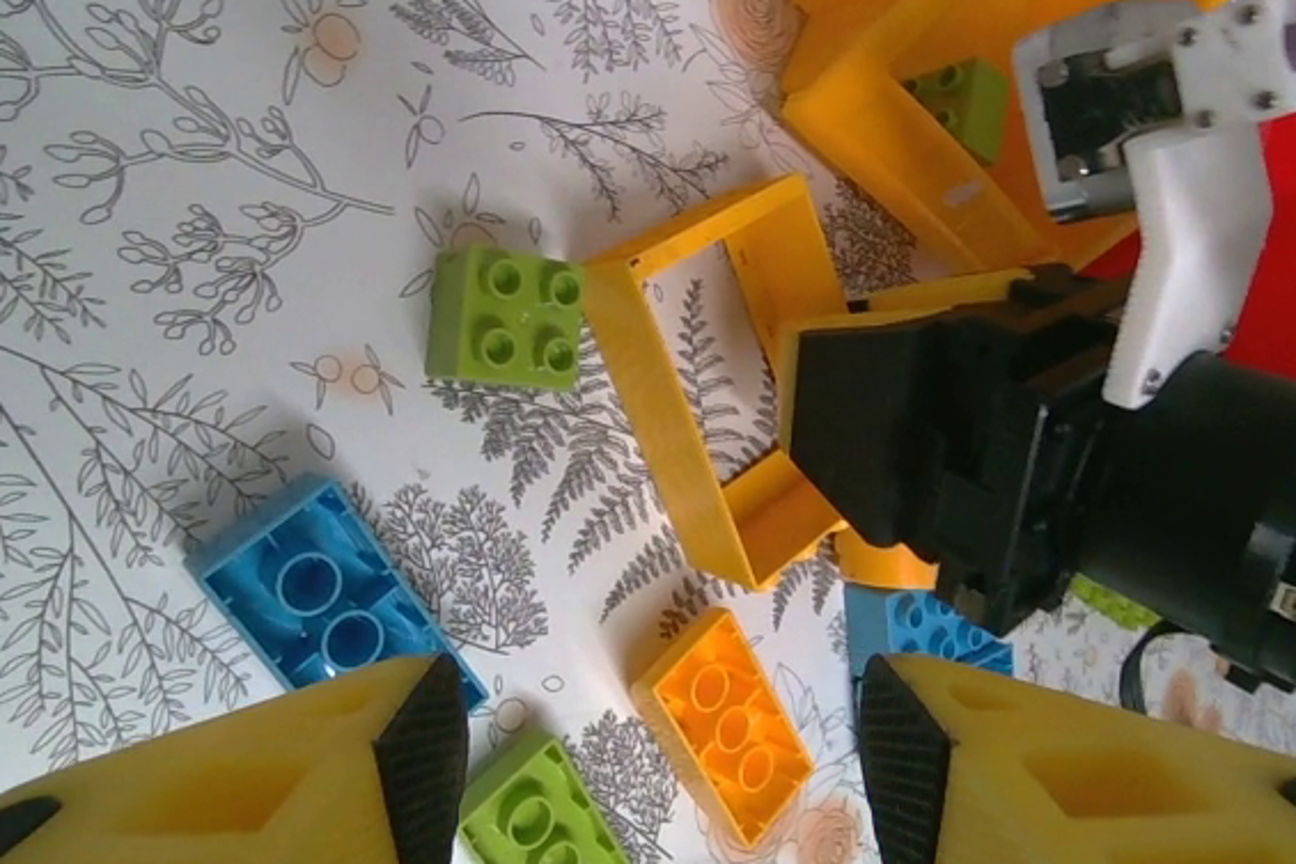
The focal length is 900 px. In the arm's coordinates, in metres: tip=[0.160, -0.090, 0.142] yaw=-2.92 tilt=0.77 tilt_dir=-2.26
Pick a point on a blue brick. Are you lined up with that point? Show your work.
Blue brick: at (310, 592)
Going straight down, the gripper lands at: (324, 534)
Gap right in the image ≈ -0.004 m
Gap up in the image ≈ -0.010 m
Image right, in the arm's axes = (cos(yaw), sin(yaw)) = (cos(-2.92), sin(-2.92)) = (-0.976, -0.220)
Image up, in the arm's axes = (-sin(yaw), cos(yaw)) = (0.220, -0.976)
Move = gap right × image right + gap up × image up = -0.004 × (-0.976, -0.220) + (-0.010) × (0.220, -0.976) = (0.002, 0.011) m
New position = tip + move = (0.160, -0.090) + (0.002, 0.011) = (0.162, -0.079) m
Distance to move = √(0.002² + 0.011²) = 0.011 m
Lined up (within 0.02 m)? 0.011 < 0.02, so yes
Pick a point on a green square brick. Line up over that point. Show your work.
Green square brick: at (505, 317)
Going straight down, the gripper lands at: (324, 534)
Gap right in the image ≈ 0.041 m
Gap up in the image ≈ 0.047 m
Image right, in the arm's axes = (cos(yaw), sin(yaw)) = (cos(-2.92), sin(-2.92)) = (-0.976, -0.220)
Image up, in the arm's axes = (-sin(yaw), cos(yaw)) = (0.220, -0.976)
Move = gap right × image right + gap up × image up = 0.041 × (-0.976, -0.220) + 0.047 × (0.220, -0.976) = (-0.030, -0.055) m
New position = tip + move = (0.160, -0.090) + (-0.030, -0.055) = (0.130, -0.145) m
Distance to move = √((-0.030)² + (-0.055)²) = 0.063 m
Already lined up (within 0.02 m)? 0.063 ≥ 0.02, so no
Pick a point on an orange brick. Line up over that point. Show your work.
Orange brick: at (728, 702)
Going straight down, the gripper lands at: (324, 534)
Gap right in the image ≈ 0.111 m
Gap up in the image ≈ -0.062 m
Image right, in the arm's axes = (cos(yaw), sin(yaw)) = (cos(-2.92), sin(-2.92)) = (-0.976, -0.220)
Image up, in the arm's axes = (-sin(yaw), cos(yaw)) = (0.220, -0.976)
Move = gap right × image right + gap up × image up = 0.111 × (-0.976, -0.220) + (-0.062) × (0.220, -0.976) = (-0.122, 0.036) m
New position = tip + move = (0.160, -0.090) + (-0.122, 0.036) = (0.038, -0.054) m
Distance to move = √((-0.122)² + 0.036²) = 0.127 m
Already lined up (within 0.02 m)? 0.127 ≥ 0.02, so no
